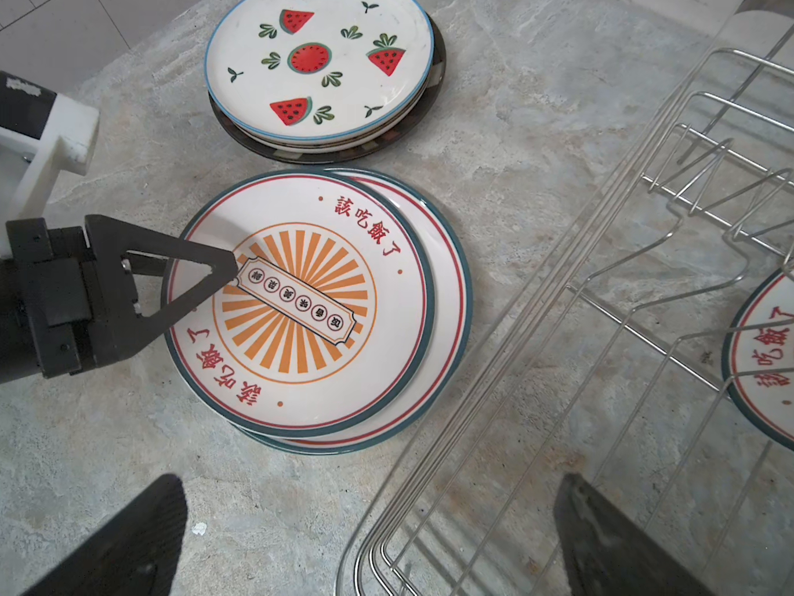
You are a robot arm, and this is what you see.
in-plane offset from the gripper axis to the watermelon-print plate at column 319, row 53 = 0.033 m to the left, 0.096 m up
the dish rack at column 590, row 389 sideways correction = 0.157 m to the right
viewer distance to the dish rack = 0.261 m
